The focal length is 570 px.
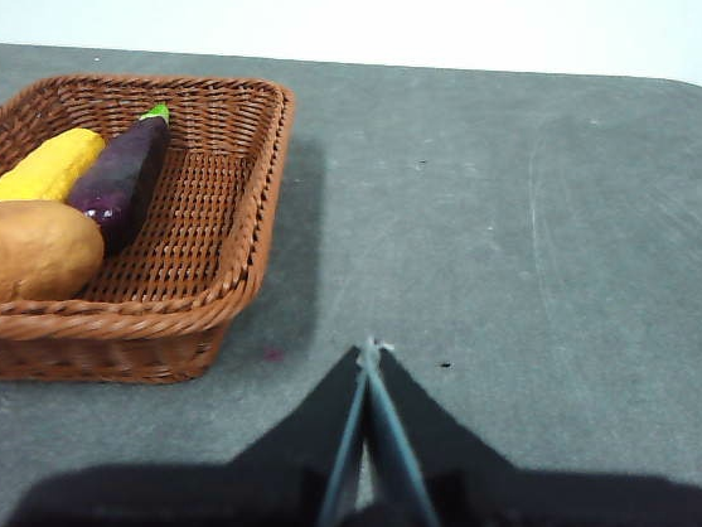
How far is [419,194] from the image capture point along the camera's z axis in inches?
17.13

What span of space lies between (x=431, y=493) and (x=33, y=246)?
0.805 ft

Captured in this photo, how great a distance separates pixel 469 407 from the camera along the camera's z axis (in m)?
0.27

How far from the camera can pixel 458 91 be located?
0.63 meters

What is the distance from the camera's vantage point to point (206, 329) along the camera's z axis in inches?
8.97

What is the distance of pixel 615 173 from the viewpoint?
47.6 cm

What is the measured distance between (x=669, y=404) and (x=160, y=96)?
39.3cm

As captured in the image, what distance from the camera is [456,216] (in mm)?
410

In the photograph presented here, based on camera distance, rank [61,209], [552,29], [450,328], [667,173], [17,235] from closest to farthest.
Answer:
[17,235] → [61,209] → [450,328] → [667,173] → [552,29]

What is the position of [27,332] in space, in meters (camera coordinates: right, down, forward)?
(-0.120, 0.025, 0.218)

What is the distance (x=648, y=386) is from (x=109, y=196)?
30.3 cm

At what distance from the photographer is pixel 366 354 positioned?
0.442ft

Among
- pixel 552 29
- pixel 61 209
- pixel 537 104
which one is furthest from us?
pixel 552 29

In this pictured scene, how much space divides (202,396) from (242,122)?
24.7 cm

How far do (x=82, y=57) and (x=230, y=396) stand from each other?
0.56 metres

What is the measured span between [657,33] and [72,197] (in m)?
0.66

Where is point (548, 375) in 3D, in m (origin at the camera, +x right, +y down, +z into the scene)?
(0.101, 0.057, 0.287)

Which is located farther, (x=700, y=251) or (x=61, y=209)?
(x=700, y=251)

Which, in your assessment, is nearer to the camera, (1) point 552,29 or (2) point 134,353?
(2) point 134,353

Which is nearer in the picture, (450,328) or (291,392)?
(291,392)

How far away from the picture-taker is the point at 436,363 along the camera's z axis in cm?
29.2

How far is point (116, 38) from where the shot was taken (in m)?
0.70

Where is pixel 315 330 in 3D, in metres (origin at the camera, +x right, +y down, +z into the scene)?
(-0.019, 0.036, 0.309)
